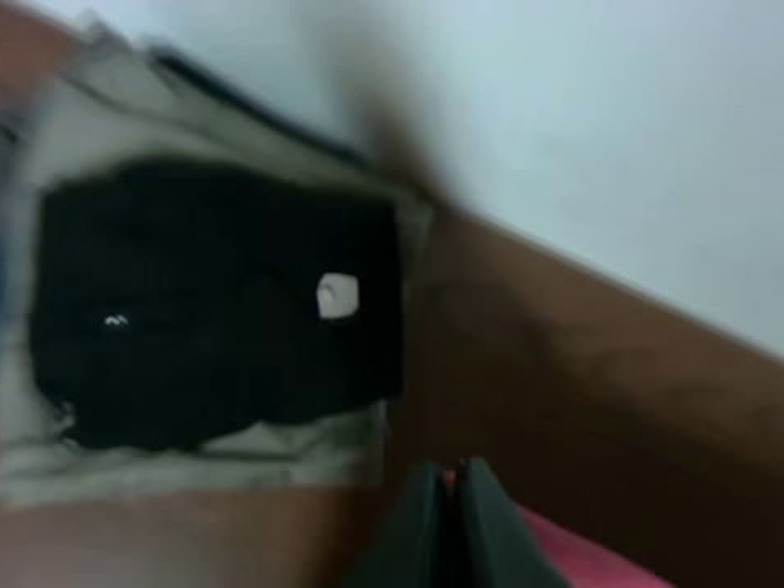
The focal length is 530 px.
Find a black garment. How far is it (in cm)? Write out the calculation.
Pixel: (187, 345)
Edges: (35, 304), (400, 304)
Apparent size = 400 − 35 = 365 px
Real size ≈ 23.0 cm
Distance from the camera = focal length × real size ÷ apparent size = 530 × 23.0 ÷ 365 = 33.4 cm
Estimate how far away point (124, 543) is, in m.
0.380
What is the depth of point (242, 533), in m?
0.410
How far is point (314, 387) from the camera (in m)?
0.371
